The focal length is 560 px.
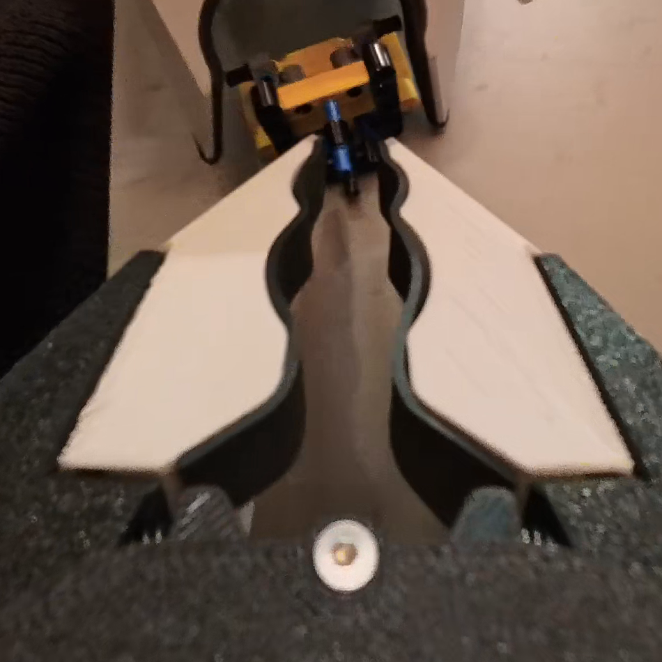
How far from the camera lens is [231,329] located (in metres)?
0.08

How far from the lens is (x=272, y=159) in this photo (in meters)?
0.18

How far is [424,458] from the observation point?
0.08 meters

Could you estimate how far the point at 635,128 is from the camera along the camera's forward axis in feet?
0.52

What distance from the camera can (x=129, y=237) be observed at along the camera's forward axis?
0.606 ft
